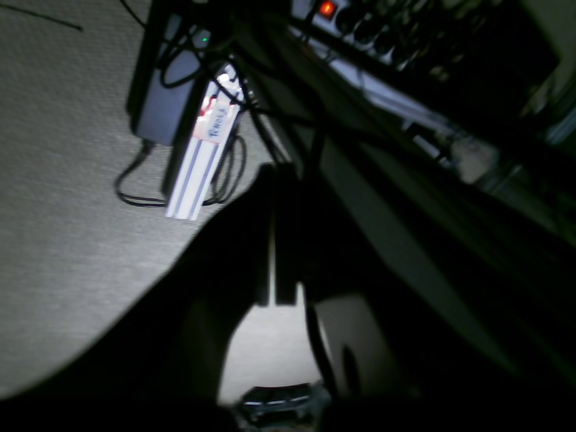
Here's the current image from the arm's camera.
The distance from the camera to the white labelled bar at [205, 155] is 571 mm.
By my estimate, the surface at [93, 278] is 751 mm from the camera.
In camera coordinates, the surface at [116, 73] has a depth of 518 mm.
Measured from the camera, the surface at [111, 151] is 589 mm away.
The surface at [111, 151] and the white labelled bar at [205, 155] sit about 176 mm from each other.
The surface at [197, 119] is at a depth of 532 mm.
Between the surface at [42, 72] and the surface at [64, 201], the nearer to the camera turns out to be the surface at [42, 72].
The surface at [48, 244] sits 668 mm from the camera.
